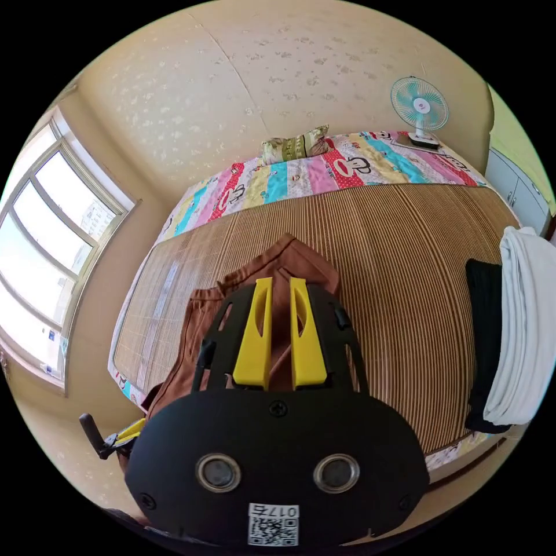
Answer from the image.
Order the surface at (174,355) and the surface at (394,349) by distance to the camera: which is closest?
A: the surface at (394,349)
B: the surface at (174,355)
A
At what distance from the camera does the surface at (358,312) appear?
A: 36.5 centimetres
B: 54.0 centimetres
A
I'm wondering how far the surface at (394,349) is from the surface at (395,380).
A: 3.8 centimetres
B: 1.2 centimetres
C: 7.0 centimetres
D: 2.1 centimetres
C
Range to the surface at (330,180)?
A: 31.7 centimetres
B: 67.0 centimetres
B
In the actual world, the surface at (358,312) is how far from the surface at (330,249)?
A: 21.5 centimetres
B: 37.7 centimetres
A
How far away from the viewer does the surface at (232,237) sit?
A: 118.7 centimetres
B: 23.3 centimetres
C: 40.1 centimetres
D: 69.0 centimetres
D
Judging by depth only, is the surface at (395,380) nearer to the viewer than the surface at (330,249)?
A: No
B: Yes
B
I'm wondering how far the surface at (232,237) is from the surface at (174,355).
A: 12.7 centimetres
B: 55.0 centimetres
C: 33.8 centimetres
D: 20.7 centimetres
B
